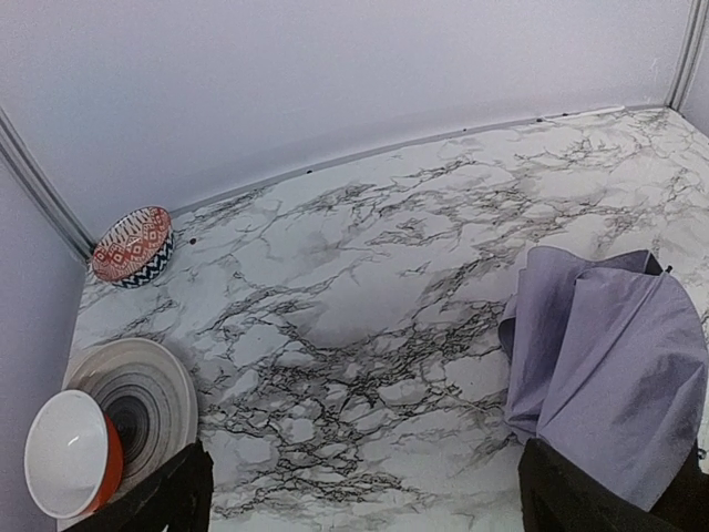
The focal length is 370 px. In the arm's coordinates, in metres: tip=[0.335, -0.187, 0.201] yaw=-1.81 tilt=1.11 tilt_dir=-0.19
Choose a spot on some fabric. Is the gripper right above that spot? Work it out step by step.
Fabric: at (602, 338)
Spot straight below the gripper: (394, 504)
Error right in the picture ≈ 0.156 m
Error up in the picture ≈ 0.085 m
Picture right, in the arm's axes = (cos(yaw), sin(yaw)) = (cos(-1.81), sin(-1.81)) = (-0.237, -0.972)
Picture up, in the arm's axes = (-sin(yaw), cos(yaw)) = (0.972, -0.237)
Move = error right × picture right + error up × picture up = 0.156 × (-0.237, -0.972) + 0.085 × (0.972, -0.237) = (0.046, -0.172) m
New position = tip + move = (0.335, -0.187) + (0.046, -0.172) = (0.381, -0.359) m
Length of the move = √(0.046² + (-0.172)²) = 0.178 m
Lined up (within 0.02 m)? 0.178 ≥ 0.02, so no
